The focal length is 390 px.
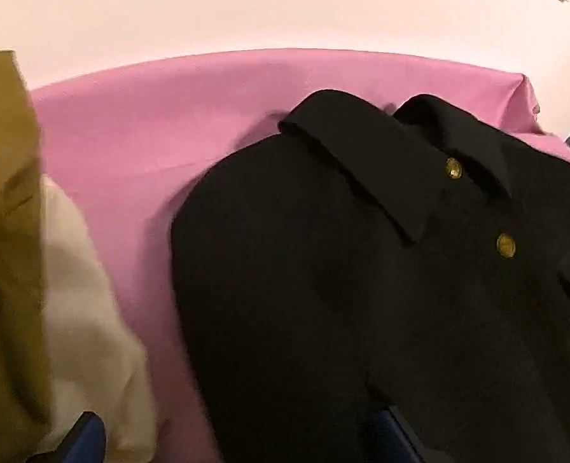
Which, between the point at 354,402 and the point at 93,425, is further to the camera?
the point at 354,402

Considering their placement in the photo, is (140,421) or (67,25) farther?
(67,25)

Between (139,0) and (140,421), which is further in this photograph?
(139,0)

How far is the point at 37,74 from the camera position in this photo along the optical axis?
21.2cm

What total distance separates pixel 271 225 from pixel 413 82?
261 millimetres

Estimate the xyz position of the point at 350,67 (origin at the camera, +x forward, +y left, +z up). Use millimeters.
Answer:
(316, -59, 144)

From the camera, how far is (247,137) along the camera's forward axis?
29.0cm

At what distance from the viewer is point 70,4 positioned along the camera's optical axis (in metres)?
0.192

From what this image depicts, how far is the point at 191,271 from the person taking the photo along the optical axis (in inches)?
7.15

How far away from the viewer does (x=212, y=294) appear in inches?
6.60

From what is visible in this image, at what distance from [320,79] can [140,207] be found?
18.4 centimetres

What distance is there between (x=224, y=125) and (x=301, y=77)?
75 mm

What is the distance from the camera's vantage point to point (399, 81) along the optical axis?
0.346 meters

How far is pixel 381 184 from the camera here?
0.686 feet

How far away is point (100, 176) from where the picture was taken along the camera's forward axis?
232 mm

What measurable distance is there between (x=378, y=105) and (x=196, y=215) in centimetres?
22.6

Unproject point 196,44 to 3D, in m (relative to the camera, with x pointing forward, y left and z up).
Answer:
(0.258, 0.059, 0.140)
